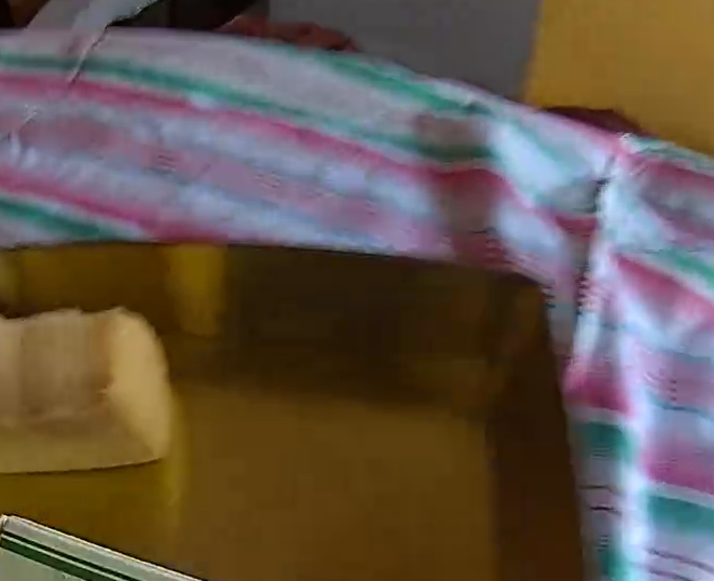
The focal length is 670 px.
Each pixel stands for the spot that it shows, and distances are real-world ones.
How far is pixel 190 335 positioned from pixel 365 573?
12.1 cm

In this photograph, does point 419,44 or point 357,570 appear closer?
point 357,570

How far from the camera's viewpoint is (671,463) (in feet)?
0.830

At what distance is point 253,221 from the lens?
32.3 cm

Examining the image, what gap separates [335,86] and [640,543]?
0.975ft

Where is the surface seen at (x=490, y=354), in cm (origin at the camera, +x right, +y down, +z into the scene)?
(5.3, 2.3, 25.9)

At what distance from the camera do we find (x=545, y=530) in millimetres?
199

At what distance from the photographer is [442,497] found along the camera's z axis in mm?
230

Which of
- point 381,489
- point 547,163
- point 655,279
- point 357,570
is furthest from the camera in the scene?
point 547,163

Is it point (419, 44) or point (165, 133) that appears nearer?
point (165, 133)

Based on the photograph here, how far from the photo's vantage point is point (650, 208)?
0.384 m

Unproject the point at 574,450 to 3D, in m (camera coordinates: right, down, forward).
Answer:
(0.067, 0.044, 0.188)

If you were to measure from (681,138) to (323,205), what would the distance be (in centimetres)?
65.6

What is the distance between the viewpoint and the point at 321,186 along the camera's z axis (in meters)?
0.343

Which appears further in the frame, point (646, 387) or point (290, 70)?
point (290, 70)

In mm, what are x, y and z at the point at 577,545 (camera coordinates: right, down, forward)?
(66, 67, 172)

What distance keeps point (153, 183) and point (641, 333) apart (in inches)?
10.11

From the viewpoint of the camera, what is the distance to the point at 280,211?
1.081 ft

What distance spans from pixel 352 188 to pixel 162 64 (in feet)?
0.547

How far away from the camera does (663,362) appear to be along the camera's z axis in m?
0.291

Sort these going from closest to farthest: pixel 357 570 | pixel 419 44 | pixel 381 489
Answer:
pixel 357 570 < pixel 381 489 < pixel 419 44

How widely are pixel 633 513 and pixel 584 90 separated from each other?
707mm

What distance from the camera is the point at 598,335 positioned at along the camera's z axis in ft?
0.878
